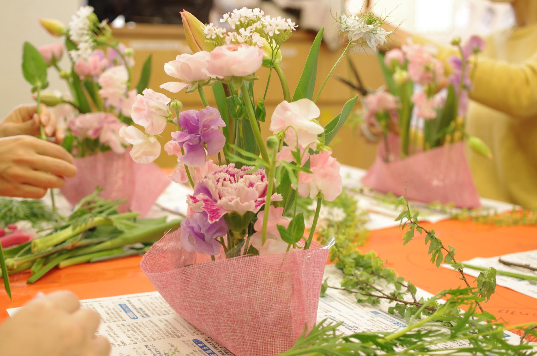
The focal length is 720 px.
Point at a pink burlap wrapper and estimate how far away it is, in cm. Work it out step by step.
Position in the image: (425, 174)
Endpoints: (370, 167), (474, 184)
Size in pixels = sqrt((474 - 370)**2 + (184 - 167)**2) = 105 px
Physical size ~ 16.1 cm
Depth = focal length * physical size / size in pixels = 720 * 16.1 / 105 = 110.4 cm
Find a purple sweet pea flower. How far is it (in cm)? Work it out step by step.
Position in the image: (199, 135)
Endpoints: (191, 166), (207, 106)
Size in pixels = sqrt((207 - 191)**2 + (166 - 106)**2) = 62 px
Physical size ~ 4.7 cm
Depth = focal length * physical size / size in pixels = 720 * 4.7 / 62 = 54.6 cm
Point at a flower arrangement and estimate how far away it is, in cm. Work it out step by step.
Position in the image: (95, 108)
Endpoints: (67, 25), (125, 210)
Size in pixels = sqrt((125 - 67)**2 + (210 - 25)**2) = 194 px
Physical size ~ 25.6 cm
Depth = focal length * physical size / size in pixels = 720 * 25.6 / 194 = 95.0 cm
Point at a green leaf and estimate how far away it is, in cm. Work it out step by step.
Position in the image: (309, 71)
Endpoints: (300, 98), (321, 27)
Size in pixels = sqrt((321 - 300)**2 + (98 - 27)**2) = 74 px
Physical size ~ 6.1 cm
Depth = focal length * physical size / size in pixels = 720 * 6.1 / 74 = 59.4 cm
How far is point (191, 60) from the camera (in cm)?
53.0
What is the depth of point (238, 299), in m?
0.535
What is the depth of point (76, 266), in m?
0.789
